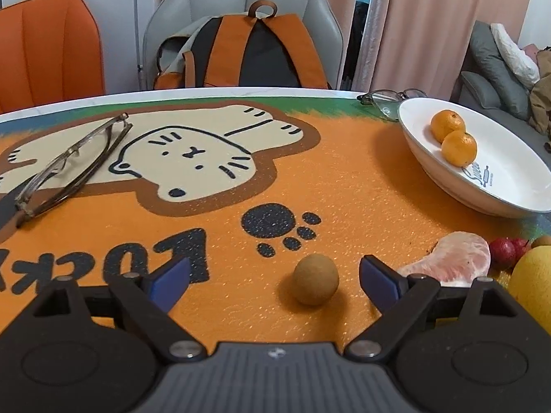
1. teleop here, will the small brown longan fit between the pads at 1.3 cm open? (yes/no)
No
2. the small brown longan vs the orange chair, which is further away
orange chair
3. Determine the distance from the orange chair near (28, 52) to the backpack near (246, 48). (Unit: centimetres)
63.6
